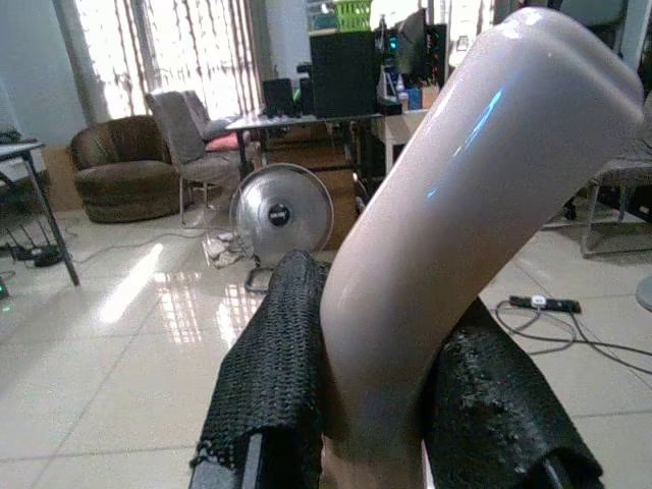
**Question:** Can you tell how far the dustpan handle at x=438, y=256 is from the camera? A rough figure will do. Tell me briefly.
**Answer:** 6 centimeters, roughly.

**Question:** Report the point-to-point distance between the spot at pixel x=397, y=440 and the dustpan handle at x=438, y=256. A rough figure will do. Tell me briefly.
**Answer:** ~3 centimeters

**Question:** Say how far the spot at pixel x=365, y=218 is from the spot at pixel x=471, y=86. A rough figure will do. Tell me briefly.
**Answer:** Approximately 3 centimeters.

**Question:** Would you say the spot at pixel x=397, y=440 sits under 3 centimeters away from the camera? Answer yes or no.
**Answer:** No.

